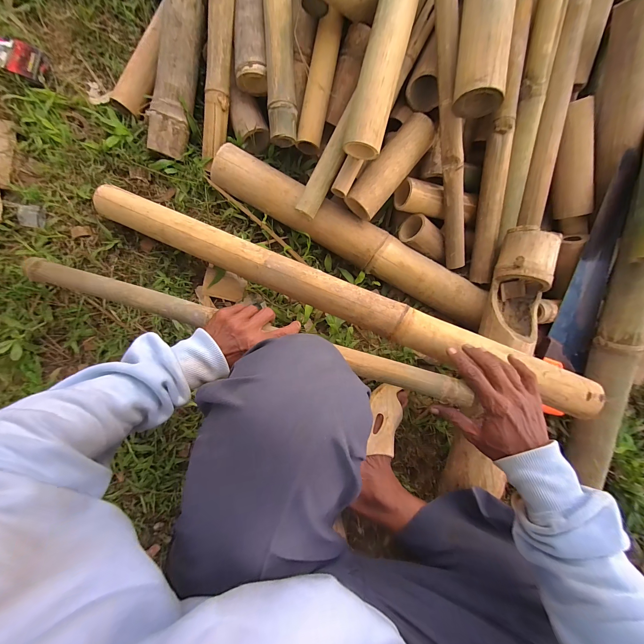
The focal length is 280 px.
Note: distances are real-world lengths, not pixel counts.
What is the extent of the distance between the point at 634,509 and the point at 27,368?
121.7 centimetres

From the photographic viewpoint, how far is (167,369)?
0.33m

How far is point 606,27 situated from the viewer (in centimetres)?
47.4

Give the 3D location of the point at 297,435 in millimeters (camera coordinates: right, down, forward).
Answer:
(-15, 68, 168)

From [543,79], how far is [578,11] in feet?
0.30

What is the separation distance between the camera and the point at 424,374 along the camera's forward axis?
37.5cm

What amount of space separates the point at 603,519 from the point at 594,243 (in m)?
0.48

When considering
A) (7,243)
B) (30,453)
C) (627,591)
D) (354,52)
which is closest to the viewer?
(30,453)

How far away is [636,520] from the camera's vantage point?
57.6 cm

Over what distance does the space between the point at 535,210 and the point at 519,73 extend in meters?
0.23

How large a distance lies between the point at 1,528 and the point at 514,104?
812 mm

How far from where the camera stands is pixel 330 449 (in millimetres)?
174

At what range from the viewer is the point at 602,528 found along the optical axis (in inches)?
10.85

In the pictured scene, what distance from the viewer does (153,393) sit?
0.31m

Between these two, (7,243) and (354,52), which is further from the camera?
(7,243)

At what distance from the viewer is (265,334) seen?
0.38 meters

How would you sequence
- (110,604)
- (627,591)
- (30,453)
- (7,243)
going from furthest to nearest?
(7,243)
(627,591)
(30,453)
(110,604)

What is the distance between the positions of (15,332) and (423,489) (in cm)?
83.5

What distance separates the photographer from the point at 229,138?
21.30 inches

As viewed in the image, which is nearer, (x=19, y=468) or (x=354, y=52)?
(x=19, y=468)

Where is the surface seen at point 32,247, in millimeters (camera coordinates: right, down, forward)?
(-550, -142, 532)

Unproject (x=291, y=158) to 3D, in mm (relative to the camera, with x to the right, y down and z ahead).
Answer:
(-65, -347, 597)

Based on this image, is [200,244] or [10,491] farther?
[200,244]
